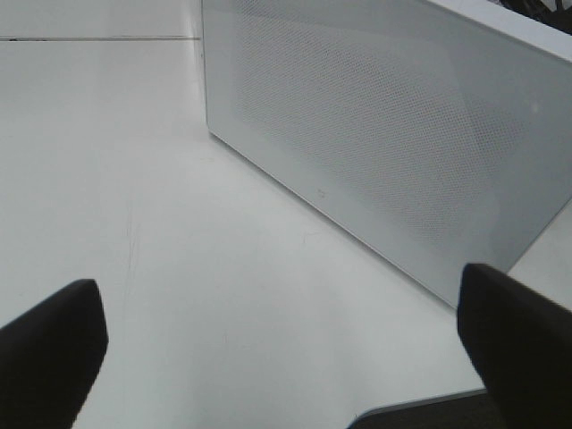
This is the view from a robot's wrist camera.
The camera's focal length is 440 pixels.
pixel (547,62) camera distance	245 millimeters
pixel (201,176) distance to camera	503 millimeters
dist pixel (403,68) to pixel (495,27)	66 millimeters
closer to camera (pixel (495,27) vs pixel (182,33))	pixel (495,27)
measured depth of pixel (403,68)	310 millimeters
depth to pixel (21,206)	455 millimeters
camera range to pixel (228,234)	451 millimeters
pixel (201,176) to pixel (21,206) straight line	183 millimeters
